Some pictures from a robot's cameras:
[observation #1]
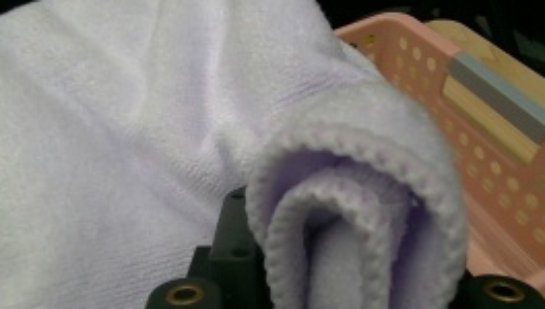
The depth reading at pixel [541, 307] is 6 centimeters.
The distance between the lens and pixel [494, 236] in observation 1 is 29 centimeters.
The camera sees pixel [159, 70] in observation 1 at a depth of 14 centimeters.
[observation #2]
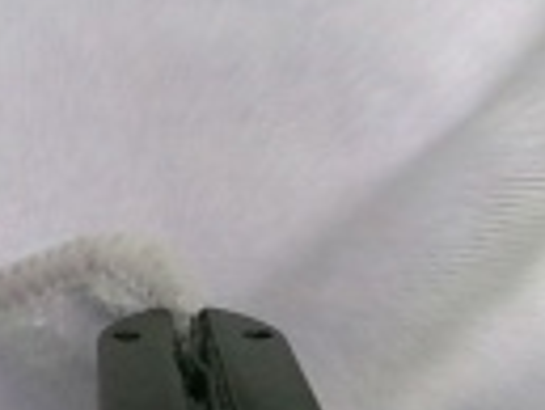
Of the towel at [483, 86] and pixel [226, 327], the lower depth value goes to pixel [226, 327].
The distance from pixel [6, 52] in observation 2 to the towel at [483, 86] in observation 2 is 9 centimeters.
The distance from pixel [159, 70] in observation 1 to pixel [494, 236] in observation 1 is 24 centimeters.
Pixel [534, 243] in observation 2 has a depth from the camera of 18 centimeters.
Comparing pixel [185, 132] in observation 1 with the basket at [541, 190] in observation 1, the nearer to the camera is pixel [185, 132] in observation 1.
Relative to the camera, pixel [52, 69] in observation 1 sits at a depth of 15 centimeters.
